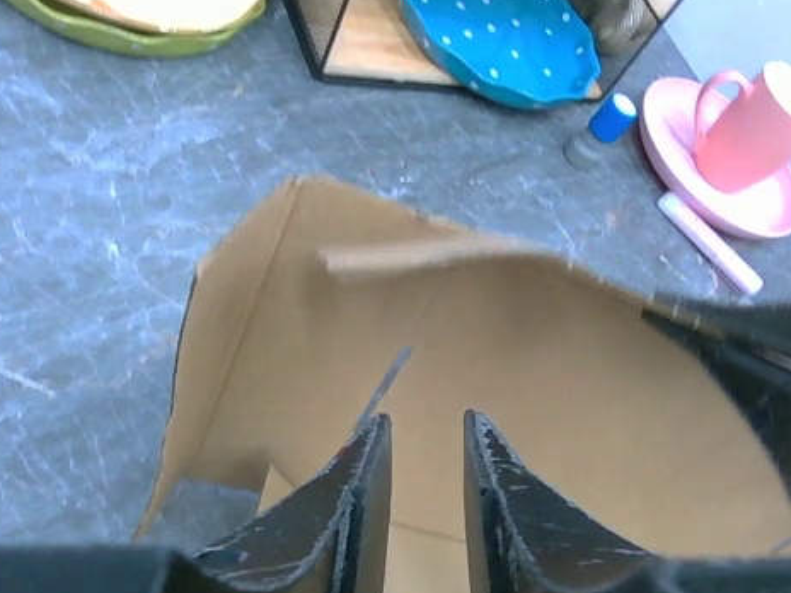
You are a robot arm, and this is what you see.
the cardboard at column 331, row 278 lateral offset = 3.4 centimetres left
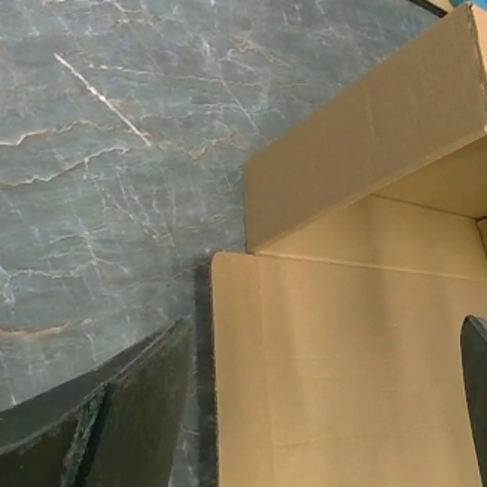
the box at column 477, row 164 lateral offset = 10.4 centimetres right
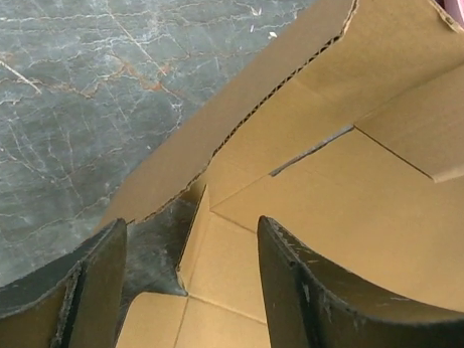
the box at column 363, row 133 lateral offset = 8.5 centimetres right
